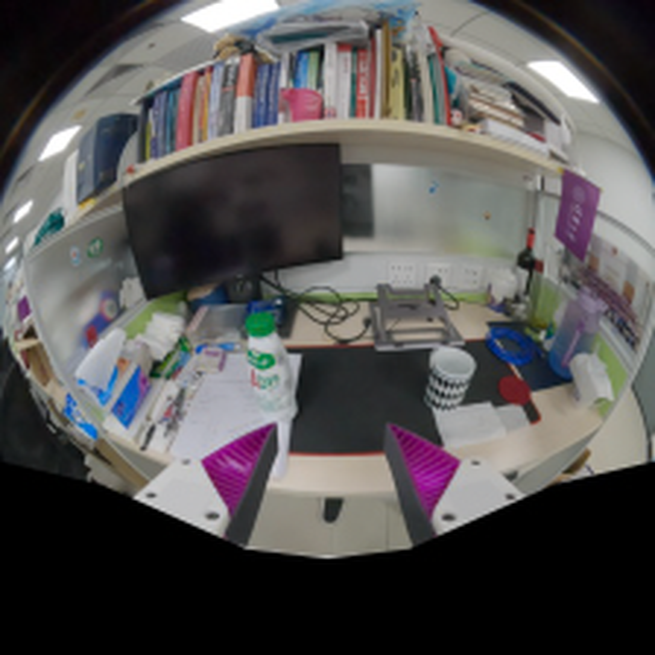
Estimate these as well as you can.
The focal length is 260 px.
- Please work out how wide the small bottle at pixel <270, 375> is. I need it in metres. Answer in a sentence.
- From the image, the width of the small bottle at pixel <270, 375> is estimated at 0.051 m.
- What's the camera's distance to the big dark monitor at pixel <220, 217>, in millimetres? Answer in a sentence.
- The distance between the lens and the big dark monitor at pixel <220, 217> is 534 mm.
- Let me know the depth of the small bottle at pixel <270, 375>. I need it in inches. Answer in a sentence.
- Relative to the camera, the small bottle at pixel <270, 375> sits at a depth of 14.1 in.
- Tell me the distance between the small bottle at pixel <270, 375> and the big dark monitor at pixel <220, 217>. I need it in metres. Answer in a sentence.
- The direct distance between the small bottle at pixel <270, 375> and the big dark monitor at pixel <220, 217> works out to 0.413 m.
